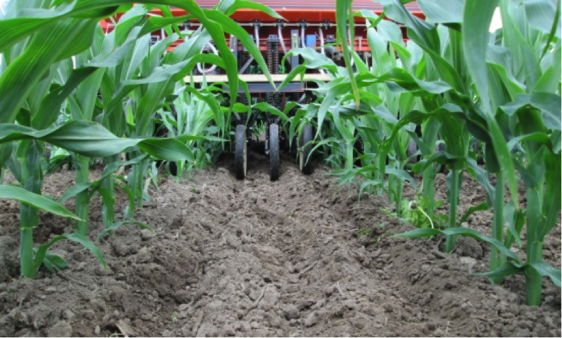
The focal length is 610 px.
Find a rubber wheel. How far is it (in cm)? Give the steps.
Pixel: (274, 152)
Endpoints: (274, 123), (274, 180)
Apparent size = 180 − 123 = 57 px
True size ≈ 33.9 cm
Distance = focal length × true size ÷ apparent size = 610 × 33.9 ÷ 57 = 362.8 cm
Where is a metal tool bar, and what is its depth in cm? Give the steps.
Pixel: (262, 79)
Endpoints: (184, 79), (331, 77)
Apparent size = √((331 − 184)² + (79 − 77)²) = 147 px
True size ≈ 85.2 cm
Distance = focal length × true size ÷ apparent size = 610 × 85.2 ÷ 147 = 353.6 cm
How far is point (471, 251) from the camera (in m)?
2.170
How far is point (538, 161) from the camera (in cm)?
184.2
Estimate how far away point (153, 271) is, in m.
2.104
